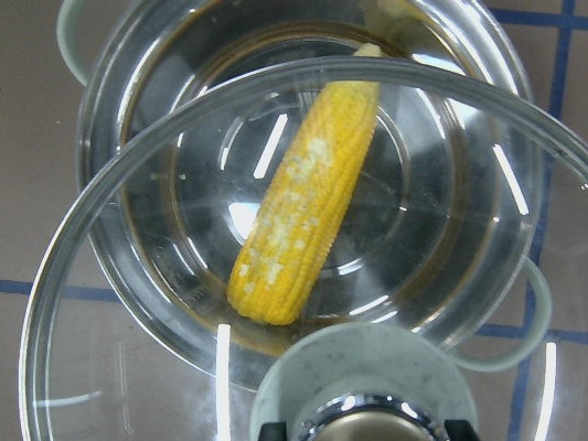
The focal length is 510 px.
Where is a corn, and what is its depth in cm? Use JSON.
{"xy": [281, 258], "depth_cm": 30.6}
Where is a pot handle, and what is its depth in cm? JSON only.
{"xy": [506, 361], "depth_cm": 28.3}
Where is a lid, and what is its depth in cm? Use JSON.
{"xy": [131, 425], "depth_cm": 34.8}
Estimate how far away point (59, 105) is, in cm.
38.8
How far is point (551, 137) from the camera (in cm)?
19.3
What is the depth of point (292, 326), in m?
0.33
